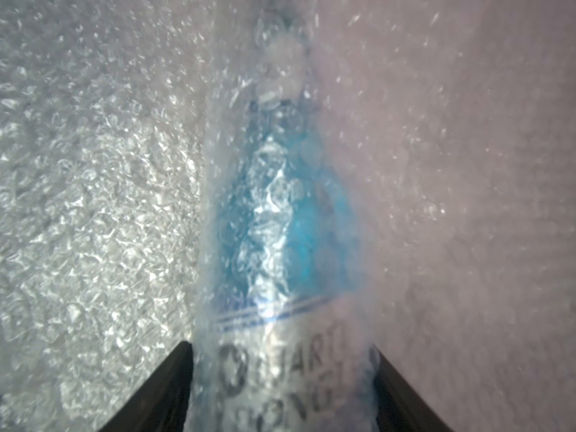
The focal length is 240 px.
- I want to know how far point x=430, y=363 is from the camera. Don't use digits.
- one hundred thirty-one millimetres
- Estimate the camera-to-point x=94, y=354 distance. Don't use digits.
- one hundred one millimetres
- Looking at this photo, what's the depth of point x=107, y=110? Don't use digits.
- one hundred sixteen millimetres
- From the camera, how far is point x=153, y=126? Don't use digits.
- one hundred twenty millimetres
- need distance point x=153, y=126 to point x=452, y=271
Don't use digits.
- one hundred seventy-seven millimetres
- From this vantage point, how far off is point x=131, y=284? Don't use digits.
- one hundred eight millimetres
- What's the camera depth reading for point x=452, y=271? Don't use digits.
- one hundred forty-one millimetres
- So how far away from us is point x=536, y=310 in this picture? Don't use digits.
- one hundred forty-eight millimetres
